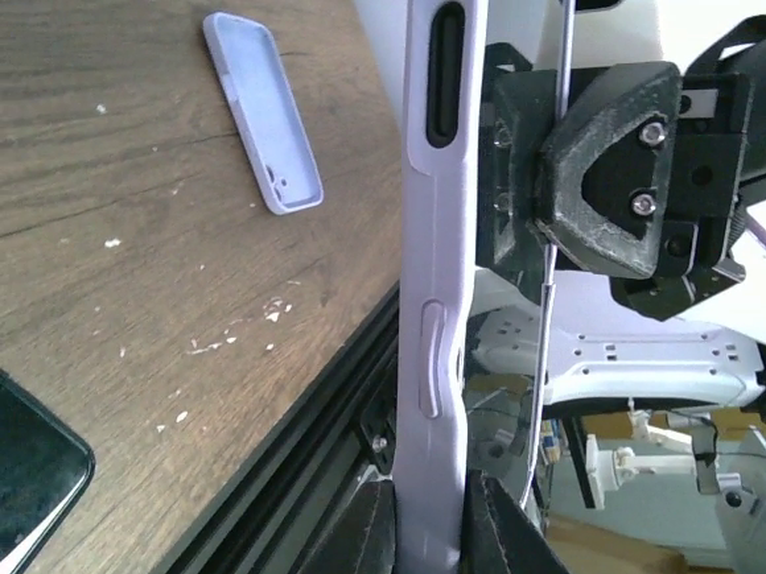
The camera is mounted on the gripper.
Approach-axis distance from fingertips to the dark phone-like slab at column 33, row 482, please.
(a) 39.3 cm (b) 24.5 cm (c) 15.3 cm (d) 9.6 cm
(d)
Left of the end effector or right of it, where's the dark phone-like slab at column 33, row 482?
(a) left (b) right
(a)
